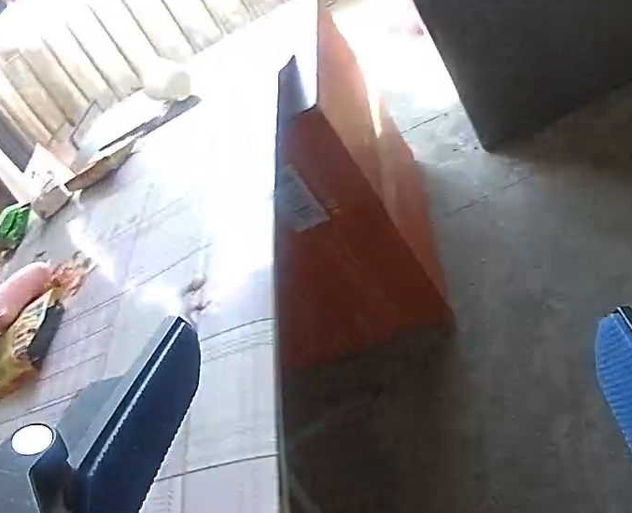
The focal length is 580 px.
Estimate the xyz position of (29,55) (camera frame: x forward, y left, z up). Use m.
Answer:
(2.324, 1.369, 0.871)

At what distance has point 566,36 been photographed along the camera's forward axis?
0.906 metres

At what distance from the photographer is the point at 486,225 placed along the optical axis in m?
0.962

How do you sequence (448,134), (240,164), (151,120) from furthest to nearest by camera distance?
(448,134) → (151,120) → (240,164)

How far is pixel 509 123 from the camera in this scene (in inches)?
40.99

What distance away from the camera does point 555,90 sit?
986 millimetres

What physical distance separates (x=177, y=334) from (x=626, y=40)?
107.9 centimetres

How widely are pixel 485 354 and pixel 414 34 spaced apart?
44.54 inches

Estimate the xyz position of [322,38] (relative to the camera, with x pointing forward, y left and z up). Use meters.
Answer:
(0.806, -0.005, 0.320)

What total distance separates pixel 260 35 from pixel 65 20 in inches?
70.85

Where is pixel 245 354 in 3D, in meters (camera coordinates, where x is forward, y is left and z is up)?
(0.336, 0.042, -0.059)

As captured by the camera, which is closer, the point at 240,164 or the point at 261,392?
the point at 261,392

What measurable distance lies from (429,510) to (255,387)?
491 millimetres

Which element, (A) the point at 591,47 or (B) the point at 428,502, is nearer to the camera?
(B) the point at 428,502

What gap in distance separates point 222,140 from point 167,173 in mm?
72

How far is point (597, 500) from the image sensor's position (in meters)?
0.575

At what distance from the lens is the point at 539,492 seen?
2.056 feet

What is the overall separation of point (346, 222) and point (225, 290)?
377 millimetres

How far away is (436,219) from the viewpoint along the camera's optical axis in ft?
3.407

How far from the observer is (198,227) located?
1.542 ft

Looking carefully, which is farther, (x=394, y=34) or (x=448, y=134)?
(x=394, y=34)

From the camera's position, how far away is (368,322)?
0.885 m

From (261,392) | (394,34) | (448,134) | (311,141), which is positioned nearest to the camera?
(261,392)
